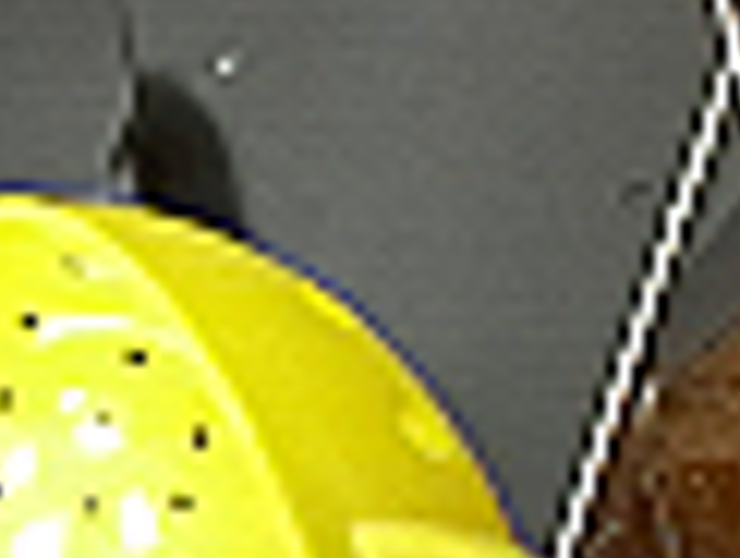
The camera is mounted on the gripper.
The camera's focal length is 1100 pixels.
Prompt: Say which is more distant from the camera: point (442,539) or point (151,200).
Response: Given point (442,539) and point (151,200), the farther one from the lens is point (151,200).

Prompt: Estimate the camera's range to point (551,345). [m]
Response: The estimated depth of point (551,345) from the camera is 0.400 metres.

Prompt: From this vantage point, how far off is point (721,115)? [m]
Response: In camera coordinates, point (721,115) has a depth of 0.394 metres.

